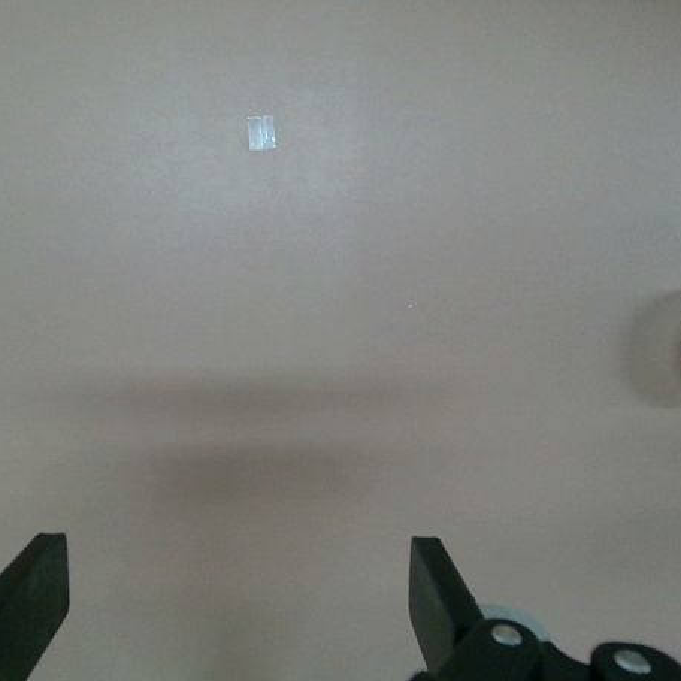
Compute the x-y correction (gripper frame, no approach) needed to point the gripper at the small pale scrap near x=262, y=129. left 0.005 m, up 0.214 m
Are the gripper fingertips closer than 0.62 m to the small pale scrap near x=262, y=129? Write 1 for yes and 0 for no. 1
